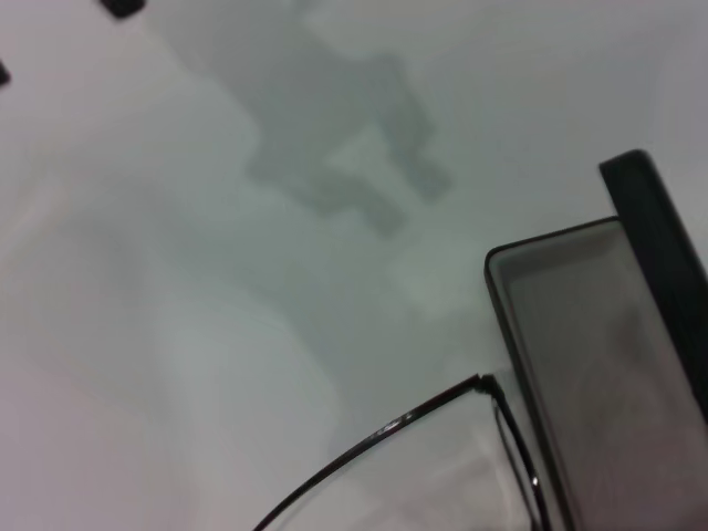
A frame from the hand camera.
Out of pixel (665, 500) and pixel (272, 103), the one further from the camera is pixel (272, 103).
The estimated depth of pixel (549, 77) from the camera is 33.5 centimetres.
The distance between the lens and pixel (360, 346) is 29.3 centimetres.
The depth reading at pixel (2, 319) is 31.0 centimetres.
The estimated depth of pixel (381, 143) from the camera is 33.2 centimetres.
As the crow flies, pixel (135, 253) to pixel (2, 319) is 6.6 centimetres.
